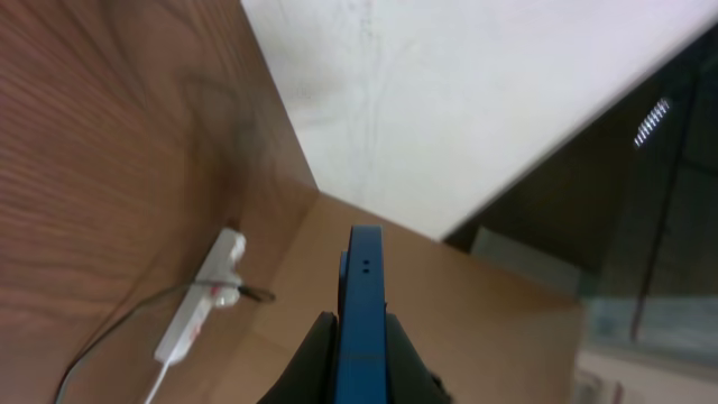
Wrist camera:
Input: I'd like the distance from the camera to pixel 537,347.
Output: 88.3 cm
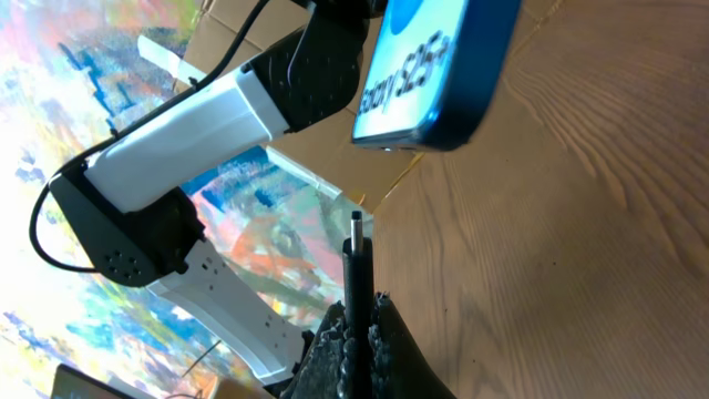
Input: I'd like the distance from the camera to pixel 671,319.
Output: 26.8 cm
